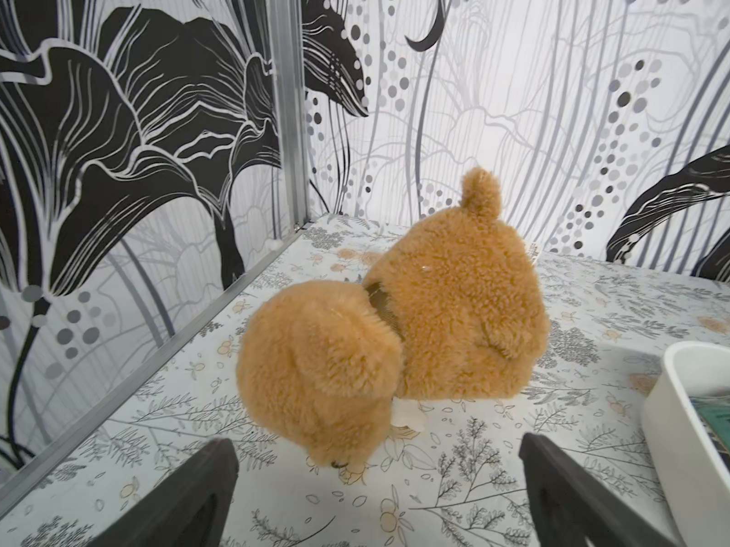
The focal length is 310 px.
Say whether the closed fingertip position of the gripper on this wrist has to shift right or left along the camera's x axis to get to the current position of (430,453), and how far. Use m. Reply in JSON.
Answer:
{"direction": "right", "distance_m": 0.047}

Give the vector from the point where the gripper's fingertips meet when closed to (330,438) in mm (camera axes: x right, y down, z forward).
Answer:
(-24, 46, 99)

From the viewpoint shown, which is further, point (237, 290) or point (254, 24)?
point (254, 24)

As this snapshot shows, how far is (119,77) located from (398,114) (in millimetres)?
344

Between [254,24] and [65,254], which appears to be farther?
[254,24]

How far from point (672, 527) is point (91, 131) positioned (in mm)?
504

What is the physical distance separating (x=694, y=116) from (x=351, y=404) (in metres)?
0.53

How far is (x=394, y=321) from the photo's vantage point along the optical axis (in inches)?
8.45

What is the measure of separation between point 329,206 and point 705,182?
0.56 meters

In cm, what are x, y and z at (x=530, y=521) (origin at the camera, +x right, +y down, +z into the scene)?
(10.7, 15.0, 19.6)

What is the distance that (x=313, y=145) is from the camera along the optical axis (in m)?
0.55

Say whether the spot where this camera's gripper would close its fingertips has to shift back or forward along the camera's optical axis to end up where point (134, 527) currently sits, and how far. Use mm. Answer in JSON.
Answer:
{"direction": "back", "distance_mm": 33}

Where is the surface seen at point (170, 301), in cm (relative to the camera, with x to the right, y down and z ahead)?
(-22.4, 3.1, 36.0)

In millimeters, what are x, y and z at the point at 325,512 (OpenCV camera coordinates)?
(-25, 142, 196)

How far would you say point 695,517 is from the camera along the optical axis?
17.4cm

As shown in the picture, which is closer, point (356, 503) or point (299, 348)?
point (299, 348)

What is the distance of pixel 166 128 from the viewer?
1.054ft

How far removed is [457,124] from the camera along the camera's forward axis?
463 mm

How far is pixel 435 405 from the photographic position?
0.26m

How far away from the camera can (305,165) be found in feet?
1.84

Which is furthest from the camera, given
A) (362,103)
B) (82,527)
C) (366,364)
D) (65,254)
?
(362,103)

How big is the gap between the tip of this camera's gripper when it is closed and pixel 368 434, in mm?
115

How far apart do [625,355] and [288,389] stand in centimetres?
34.4

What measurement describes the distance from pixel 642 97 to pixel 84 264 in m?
0.64

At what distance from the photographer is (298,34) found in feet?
1.54

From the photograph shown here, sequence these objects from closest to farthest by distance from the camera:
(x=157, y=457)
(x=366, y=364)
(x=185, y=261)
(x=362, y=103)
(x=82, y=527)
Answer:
(x=366, y=364)
(x=82, y=527)
(x=157, y=457)
(x=185, y=261)
(x=362, y=103)

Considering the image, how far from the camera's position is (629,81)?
1.260ft
